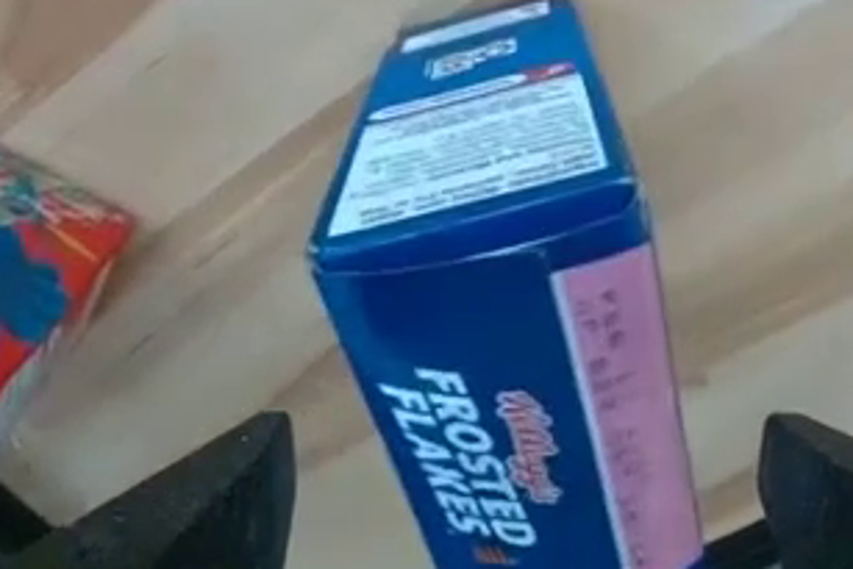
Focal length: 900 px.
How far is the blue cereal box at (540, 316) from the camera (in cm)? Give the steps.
Actual size ≈ 4.2 cm
Edges: (352, 364), (659, 287)
Size in the image = √((659 - 352)² + (364 - 287)²) = 317 px
Depth = focal length · actual size / size in the image = 900 · 4.2 / 317 = 11.9 cm
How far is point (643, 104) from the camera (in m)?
0.222
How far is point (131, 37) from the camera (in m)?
0.219
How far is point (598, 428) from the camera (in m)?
0.123
